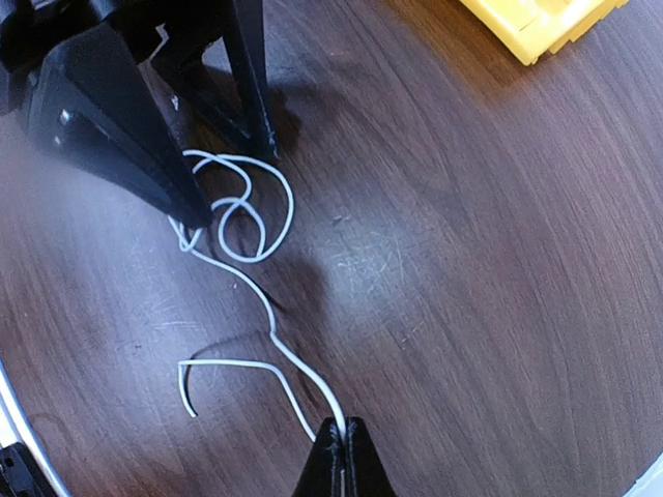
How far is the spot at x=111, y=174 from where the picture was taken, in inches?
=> around 4.3 in
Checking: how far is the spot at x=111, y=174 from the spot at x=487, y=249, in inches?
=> around 6.6 in
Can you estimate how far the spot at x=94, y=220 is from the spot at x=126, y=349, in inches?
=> around 2.7 in
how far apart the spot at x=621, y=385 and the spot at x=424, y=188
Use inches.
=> around 7.0 in
